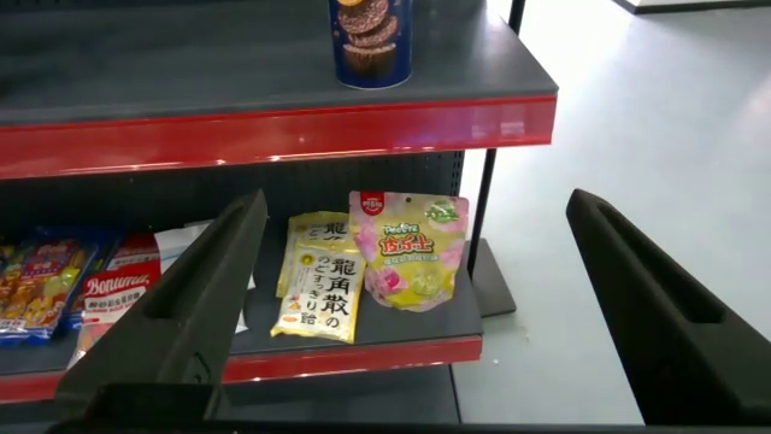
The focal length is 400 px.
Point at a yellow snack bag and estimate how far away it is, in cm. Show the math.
Pixel: (407, 227)
Endpoints: (360, 249), (462, 255)
Span in pixels = sqrt((462 - 360)^2 + (255 - 249)^2) = 102 px
Real span ≈ 15.6 cm
Distance from the camera = focal length * real span / span in pixels = 400 * 15.6 / 102 = 61.2 cm
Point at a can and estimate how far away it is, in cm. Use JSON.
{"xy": [370, 23], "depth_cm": 28.8}
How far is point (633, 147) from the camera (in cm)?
183.3
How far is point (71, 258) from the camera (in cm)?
71.9
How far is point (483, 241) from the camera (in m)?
1.415
